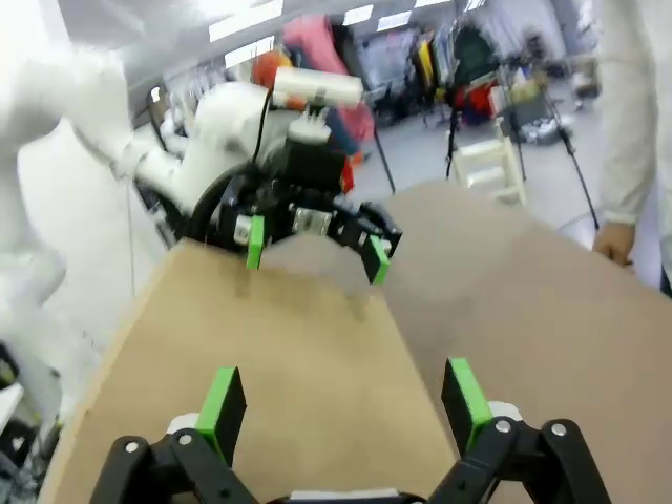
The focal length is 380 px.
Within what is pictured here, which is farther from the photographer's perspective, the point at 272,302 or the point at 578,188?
the point at 578,188

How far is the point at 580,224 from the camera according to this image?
1.808 m

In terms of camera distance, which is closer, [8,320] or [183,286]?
[183,286]

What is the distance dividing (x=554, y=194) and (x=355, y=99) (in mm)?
2359

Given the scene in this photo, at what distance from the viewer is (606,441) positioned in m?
0.207

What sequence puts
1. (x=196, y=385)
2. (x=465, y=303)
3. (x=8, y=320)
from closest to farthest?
1. (x=196, y=385)
2. (x=465, y=303)
3. (x=8, y=320)

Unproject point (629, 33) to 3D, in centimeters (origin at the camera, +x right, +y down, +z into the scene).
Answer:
(36.9, -28.7, 31.5)

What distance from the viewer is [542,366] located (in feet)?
0.970

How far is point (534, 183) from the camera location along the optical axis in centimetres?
243.0

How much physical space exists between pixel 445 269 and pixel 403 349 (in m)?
0.227

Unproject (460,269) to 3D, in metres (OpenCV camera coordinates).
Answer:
(0.159, 0.013, 0.477)

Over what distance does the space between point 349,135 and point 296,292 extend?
4.875 feet

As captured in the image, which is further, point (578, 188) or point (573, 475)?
point (578, 188)

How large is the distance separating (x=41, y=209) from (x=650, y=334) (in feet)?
5.739

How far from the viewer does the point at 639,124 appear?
1.196ft

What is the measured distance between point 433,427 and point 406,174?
11.231 feet

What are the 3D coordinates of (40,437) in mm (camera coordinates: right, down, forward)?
(-708, 424, 637)

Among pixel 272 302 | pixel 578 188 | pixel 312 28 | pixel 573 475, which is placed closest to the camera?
pixel 573 475

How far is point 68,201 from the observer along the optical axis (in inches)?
50.49

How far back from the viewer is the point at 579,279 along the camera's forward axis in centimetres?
36.6

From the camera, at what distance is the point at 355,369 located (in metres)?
0.247

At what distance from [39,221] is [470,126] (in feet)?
13.807

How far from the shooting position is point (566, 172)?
2.394 m
